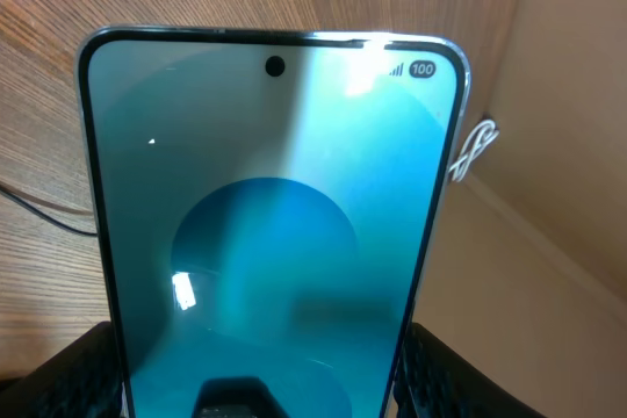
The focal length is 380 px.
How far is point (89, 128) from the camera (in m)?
0.068
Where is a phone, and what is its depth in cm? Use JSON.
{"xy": [271, 135], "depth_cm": 7.0}
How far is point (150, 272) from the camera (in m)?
0.079
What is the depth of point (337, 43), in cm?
6.5
